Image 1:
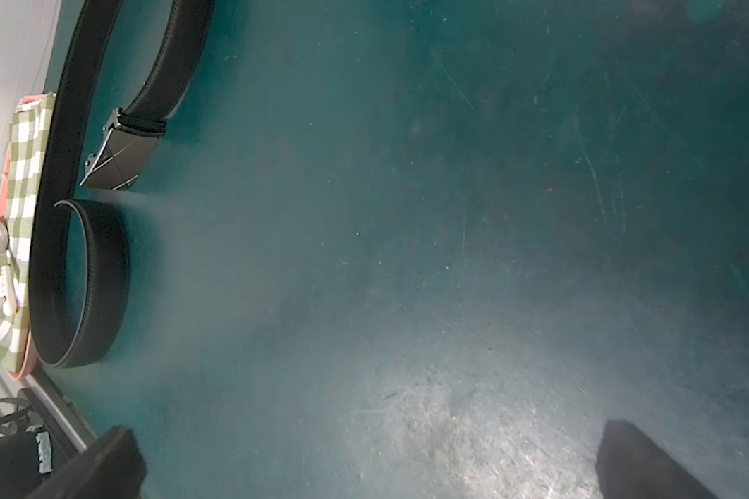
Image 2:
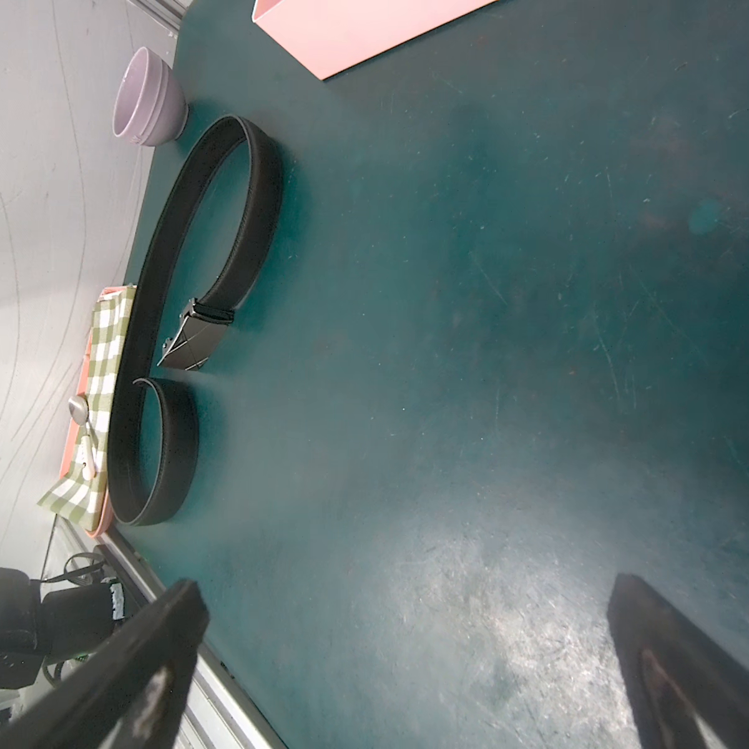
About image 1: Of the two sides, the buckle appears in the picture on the left.
